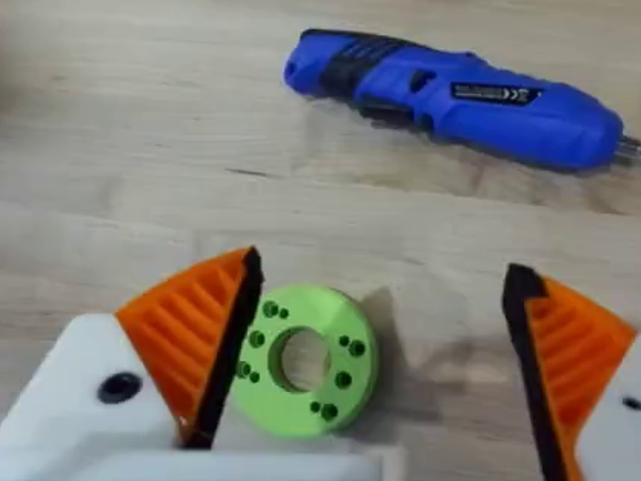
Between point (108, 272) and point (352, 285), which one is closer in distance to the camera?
point (352, 285)

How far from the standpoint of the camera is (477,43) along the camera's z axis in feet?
1.180

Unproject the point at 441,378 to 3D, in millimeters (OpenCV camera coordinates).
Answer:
(70, 80, 320)

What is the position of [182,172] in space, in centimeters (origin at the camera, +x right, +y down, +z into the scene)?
(-9.3, -4.6, 39.4)

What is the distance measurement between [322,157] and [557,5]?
181mm

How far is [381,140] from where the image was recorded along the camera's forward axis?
36.2 centimetres

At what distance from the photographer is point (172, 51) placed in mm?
419

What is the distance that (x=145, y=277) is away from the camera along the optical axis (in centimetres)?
38.3

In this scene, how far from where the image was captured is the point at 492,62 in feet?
1.163

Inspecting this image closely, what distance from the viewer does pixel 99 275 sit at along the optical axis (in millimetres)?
392

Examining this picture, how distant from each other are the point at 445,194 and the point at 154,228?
19.4cm

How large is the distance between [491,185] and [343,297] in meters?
0.113

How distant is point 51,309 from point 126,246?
0.216ft

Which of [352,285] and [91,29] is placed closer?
[352,285]

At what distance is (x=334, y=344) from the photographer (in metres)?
0.321

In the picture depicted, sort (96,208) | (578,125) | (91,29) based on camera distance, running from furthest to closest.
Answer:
(91,29) → (96,208) → (578,125)

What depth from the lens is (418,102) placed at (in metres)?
0.323
